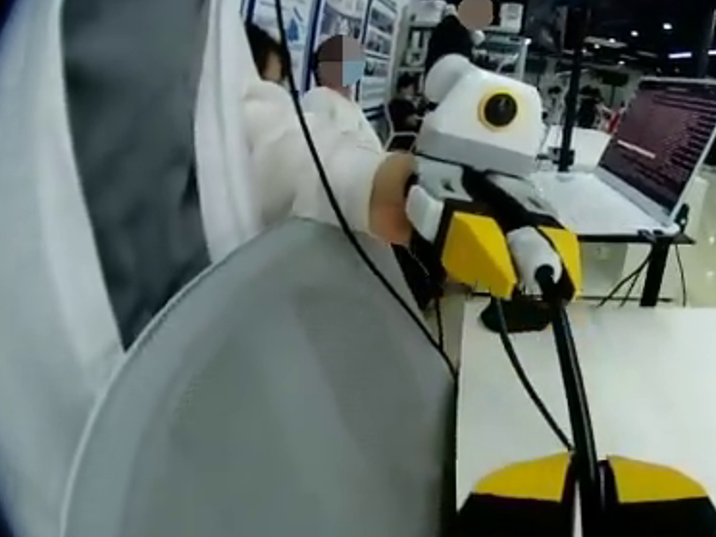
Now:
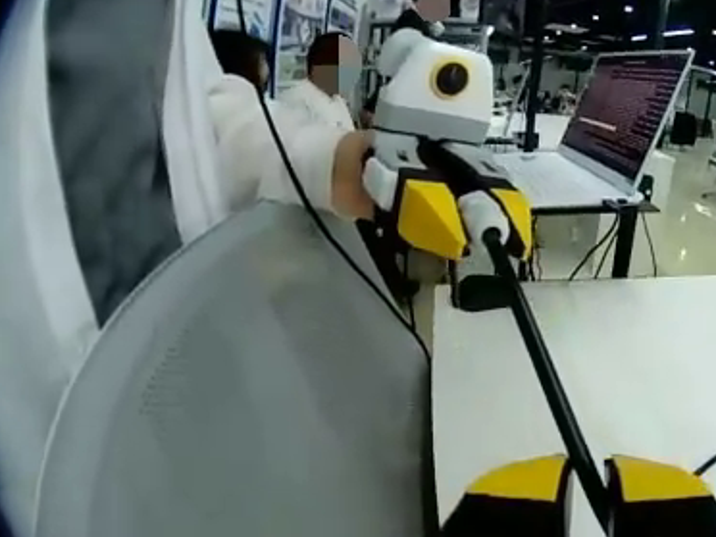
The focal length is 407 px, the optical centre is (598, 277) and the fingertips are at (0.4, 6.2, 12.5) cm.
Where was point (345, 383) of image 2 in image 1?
[373, 402]
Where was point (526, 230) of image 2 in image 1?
[575, 269]
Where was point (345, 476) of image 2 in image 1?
[367, 489]
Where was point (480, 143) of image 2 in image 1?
[525, 176]
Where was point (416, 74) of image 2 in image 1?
[464, 102]
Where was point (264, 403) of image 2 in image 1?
[291, 422]
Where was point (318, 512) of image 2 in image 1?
[338, 524]
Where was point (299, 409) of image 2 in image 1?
[325, 426]
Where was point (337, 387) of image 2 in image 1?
[365, 406]
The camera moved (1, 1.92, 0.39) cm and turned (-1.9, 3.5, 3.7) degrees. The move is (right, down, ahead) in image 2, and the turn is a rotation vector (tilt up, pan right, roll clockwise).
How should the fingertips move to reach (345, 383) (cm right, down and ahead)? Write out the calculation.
Match in image 1: (373, 402)
Lens distortion: too large to triangulate
Depth ≈ 28.0 cm
Right of the camera ≈ -20.8 cm
Down from the camera ≈ 8.8 cm
From the fingertips = (right, down, depth) - fingertips = (-20.8, 8.8, 28.0) - (0.4, 6.2, 12.5) = (-21.2, 2.6, 15.5) cm
Would closing now pinch that exact spot? no
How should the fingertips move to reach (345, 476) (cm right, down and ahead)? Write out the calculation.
Match in image 1: (367, 489)
Lens distortion: too large to triangulate
Depth ≈ 22.8 cm
Right of the camera ≈ -18.4 cm
Down from the camera ≈ 14.5 cm
From the fingertips = (right, down, depth) - fingertips = (-18.4, 14.5, 22.8) - (0.4, 6.2, 12.5) = (-18.8, 8.3, 10.3) cm
Would closing now pinch that exact spot? no
